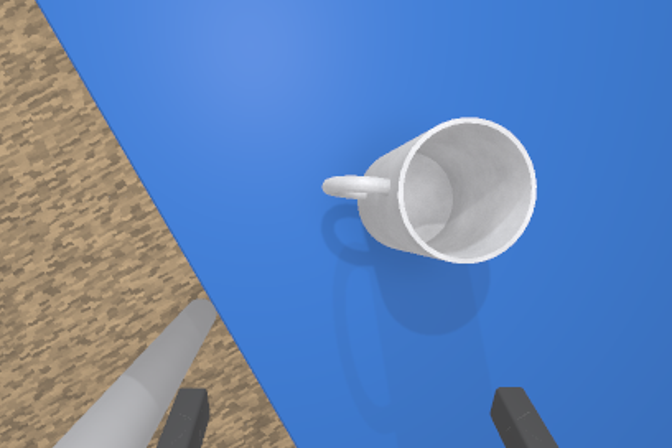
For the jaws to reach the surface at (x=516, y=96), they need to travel 16.0 cm to the right, 4.7 cm up and 30.0 cm forward.
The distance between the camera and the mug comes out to 36.4 cm.
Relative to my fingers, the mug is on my right.
